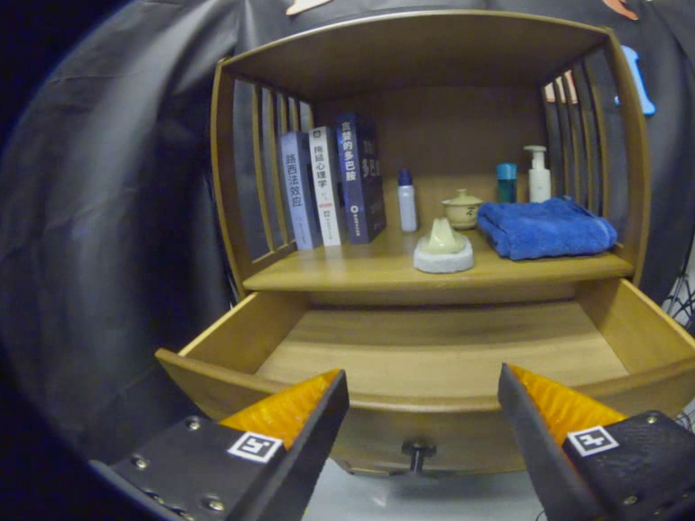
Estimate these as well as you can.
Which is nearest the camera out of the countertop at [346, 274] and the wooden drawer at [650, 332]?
the wooden drawer
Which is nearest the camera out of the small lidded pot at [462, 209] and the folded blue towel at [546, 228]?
the folded blue towel
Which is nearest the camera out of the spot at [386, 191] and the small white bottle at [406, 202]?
the small white bottle at [406, 202]
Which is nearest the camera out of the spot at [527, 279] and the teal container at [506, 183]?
the spot at [527, 279]
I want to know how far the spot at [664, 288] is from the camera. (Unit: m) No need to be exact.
roughly 0.52 meters
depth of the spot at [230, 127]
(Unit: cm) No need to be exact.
roughly 37 centimeters
